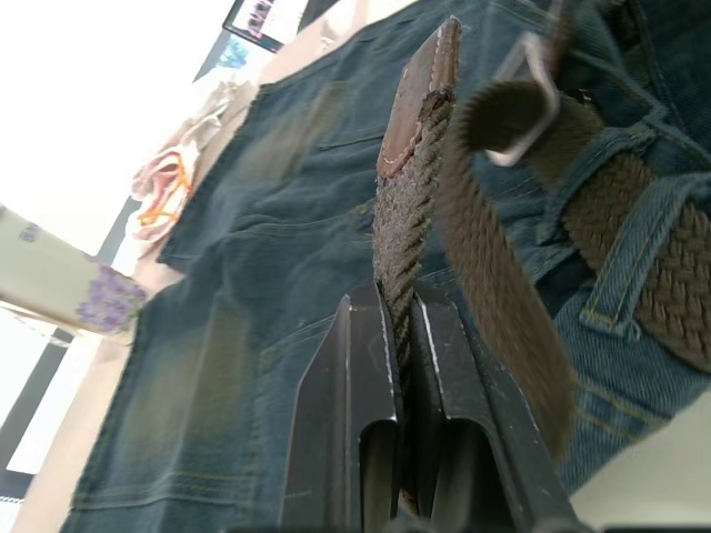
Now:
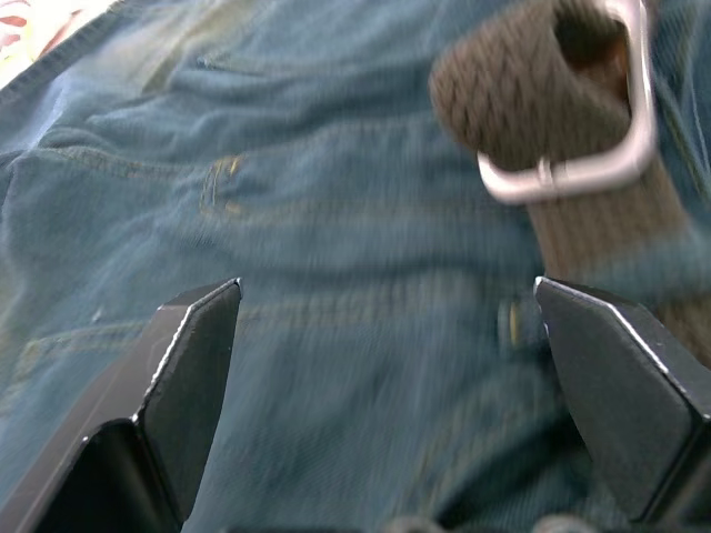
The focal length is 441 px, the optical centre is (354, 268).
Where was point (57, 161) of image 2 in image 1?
[248, 237]
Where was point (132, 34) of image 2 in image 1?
[258, 146]
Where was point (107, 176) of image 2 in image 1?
[279, 239]
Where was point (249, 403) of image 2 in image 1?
hidden
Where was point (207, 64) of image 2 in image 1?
[325, 147]
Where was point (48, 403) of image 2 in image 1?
[288, 378]
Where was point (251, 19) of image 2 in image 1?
[342, 111]
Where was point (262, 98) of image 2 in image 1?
[369, 160]
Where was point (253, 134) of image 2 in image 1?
[371, 185]
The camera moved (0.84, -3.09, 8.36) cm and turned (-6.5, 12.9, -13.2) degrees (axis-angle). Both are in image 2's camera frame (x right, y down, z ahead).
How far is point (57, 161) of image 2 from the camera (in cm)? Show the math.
Same point in image 1: (248, 237)
Lens distortion: small
With the camera's turn undone = (248, 237) rotated by (6.5, -12.9, 13.2) degrees = (150, 143)
Parallax in x = 150 - 57 = 93 px
Pixels from centre = 150 - 354 = -204 px
Depth = (focal length · move right - pixels from centre · move ahead) / parallax = (441 · 0.84 - (-204) · 8.36) / 93 = (370.44 - (-1705.44)) / 93 = 2075.88 / 93 = 22.3 cm
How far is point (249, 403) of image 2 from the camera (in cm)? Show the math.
Same point in image 1: hidden, so can't triangulate
Depth by eye ≈ 12.9 cm
